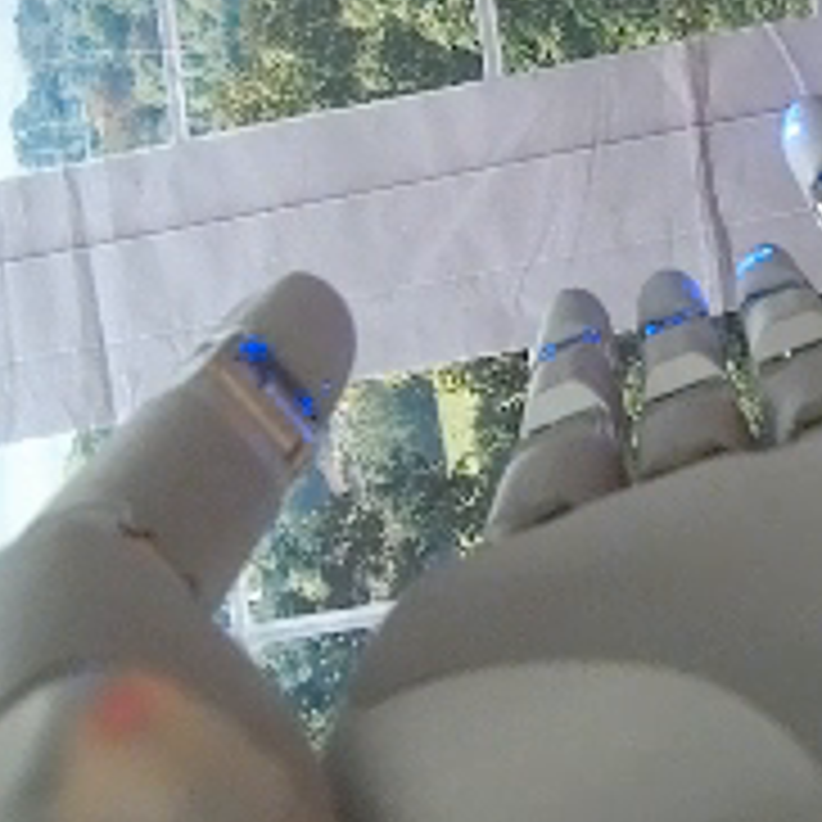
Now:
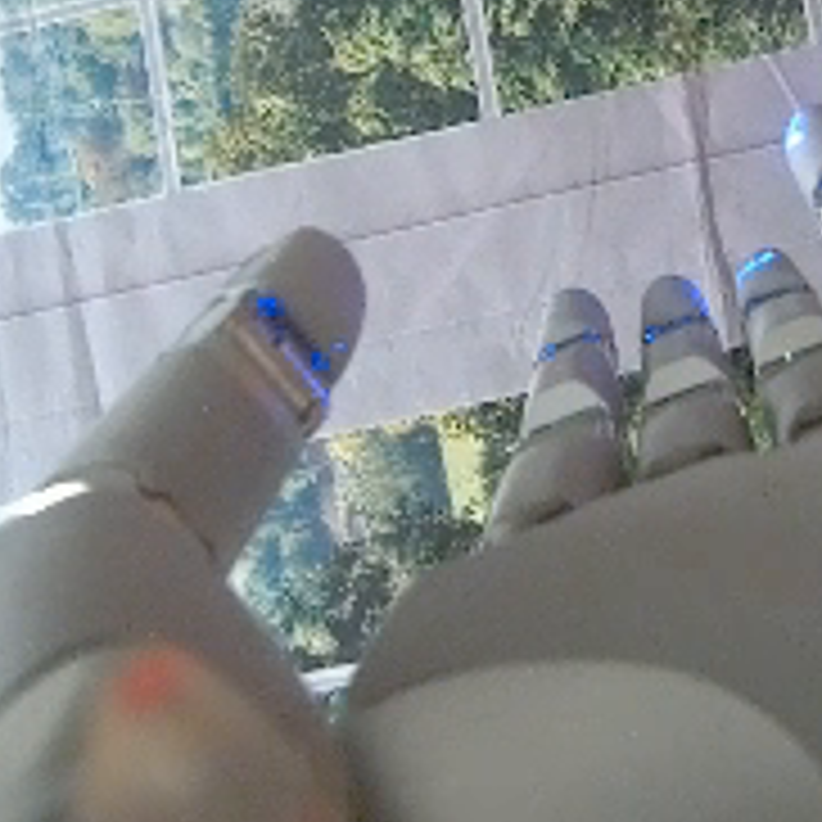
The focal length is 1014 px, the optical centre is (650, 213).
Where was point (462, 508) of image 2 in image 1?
[456, 461]
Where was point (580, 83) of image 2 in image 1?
[583, 46]
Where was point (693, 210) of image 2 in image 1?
[692, 174]
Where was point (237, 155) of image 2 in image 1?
[243, 107]
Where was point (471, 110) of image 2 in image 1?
[475, 70]
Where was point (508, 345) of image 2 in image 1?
[506, 303]
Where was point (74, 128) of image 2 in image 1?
[86, 76]
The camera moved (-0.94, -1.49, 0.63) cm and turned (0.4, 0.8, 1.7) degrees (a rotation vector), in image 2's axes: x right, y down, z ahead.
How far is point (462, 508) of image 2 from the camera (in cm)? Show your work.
Match in image 1: (456, 461)
Lens distortion: small, but non-square pixels can throw off triangulation
Depth by eye: about 58.2 cm
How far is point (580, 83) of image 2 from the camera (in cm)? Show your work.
Match in image 1: (583, 46)
Lens distortion: small, but non-square pixels can throw off triangulation
Depth by eye: about 59.1 cm
